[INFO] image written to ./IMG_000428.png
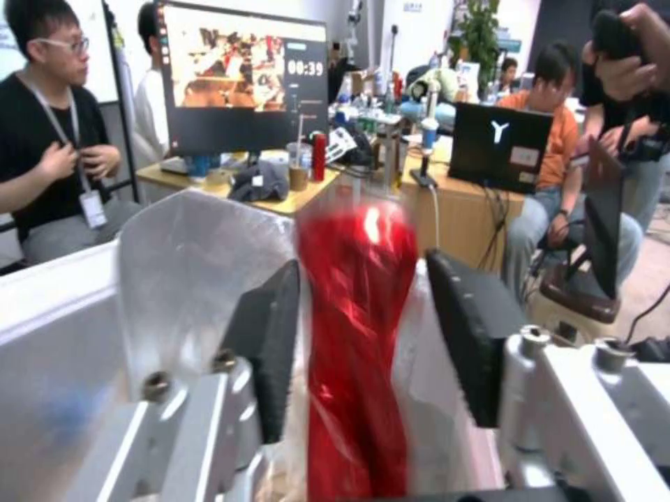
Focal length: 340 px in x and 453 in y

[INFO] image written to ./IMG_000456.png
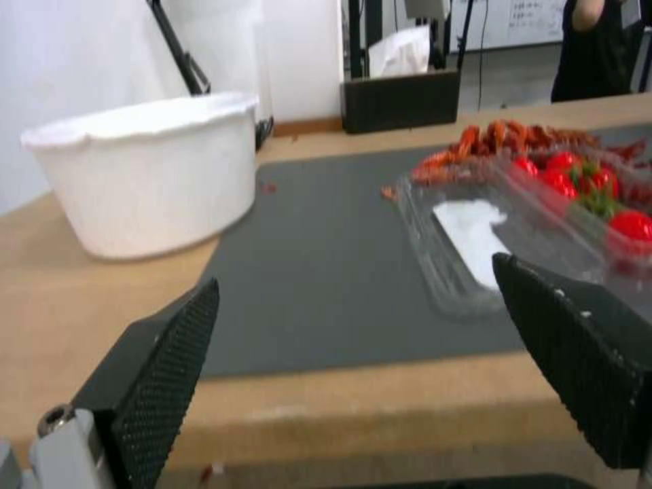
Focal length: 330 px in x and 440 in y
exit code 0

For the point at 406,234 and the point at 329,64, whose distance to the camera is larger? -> point at 329,64
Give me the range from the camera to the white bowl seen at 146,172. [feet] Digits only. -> 0.9
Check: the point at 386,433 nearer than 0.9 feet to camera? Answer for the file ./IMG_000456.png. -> yes
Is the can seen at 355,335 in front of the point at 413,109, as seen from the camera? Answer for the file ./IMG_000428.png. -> yes
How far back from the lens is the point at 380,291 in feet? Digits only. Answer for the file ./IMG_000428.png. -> 0.4
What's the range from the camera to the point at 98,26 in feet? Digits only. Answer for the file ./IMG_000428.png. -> 7.3
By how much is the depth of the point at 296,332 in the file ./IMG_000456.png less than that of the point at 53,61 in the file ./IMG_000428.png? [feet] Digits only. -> 3.2
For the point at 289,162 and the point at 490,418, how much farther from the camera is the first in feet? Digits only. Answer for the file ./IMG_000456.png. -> 1.3
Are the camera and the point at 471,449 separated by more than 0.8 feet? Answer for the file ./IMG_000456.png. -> no
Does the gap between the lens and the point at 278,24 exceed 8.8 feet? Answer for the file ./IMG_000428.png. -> no
